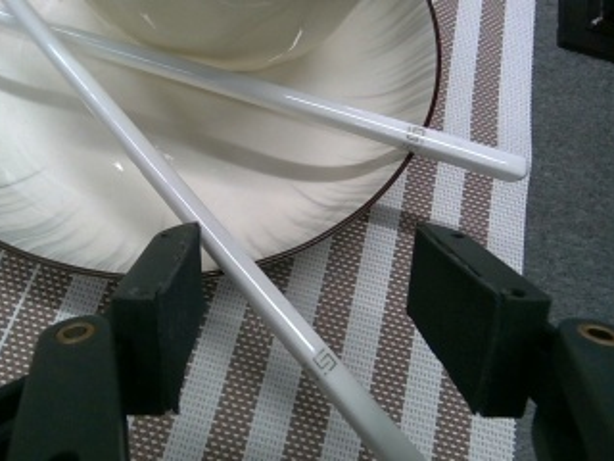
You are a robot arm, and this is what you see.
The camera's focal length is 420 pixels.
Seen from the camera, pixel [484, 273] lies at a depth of seventy-eight millimetres.
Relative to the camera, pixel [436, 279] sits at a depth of ninety millimetres.
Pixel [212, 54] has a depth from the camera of one hundred nineteen millimetres.
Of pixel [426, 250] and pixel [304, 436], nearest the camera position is pixel [426, 250].
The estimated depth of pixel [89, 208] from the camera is one hundred twenty-six millimetres.
